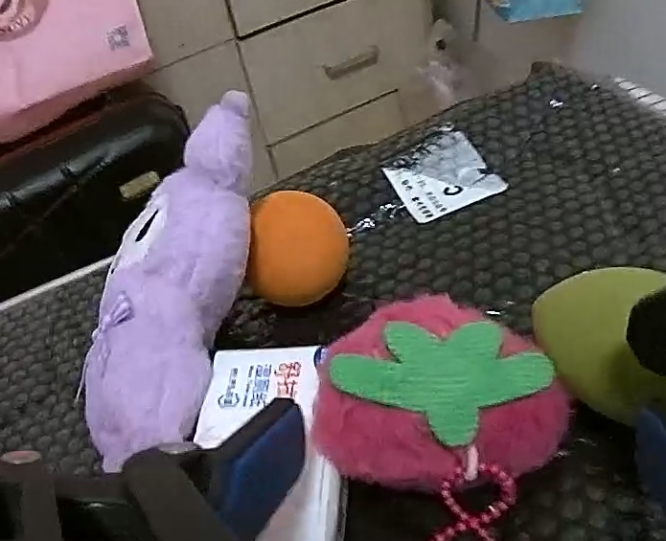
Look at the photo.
[request] Is the tissue pack seen at (x=312, y=515) nearer than 0.2 m to the camera or not? Answer yes or no.
[reply] Yes
[request] For the purple plush seen at (x=172, y=291) and the orange ball seen at (x=297, y=247), which is farther from the camera?
[reply] The orange ball
[request] Estimate the extra distance from the camera to point (x=335, y=89) compared with the pink plush strawberry seen at (x=439, y=411). [m]
[reply] ~0.98 m
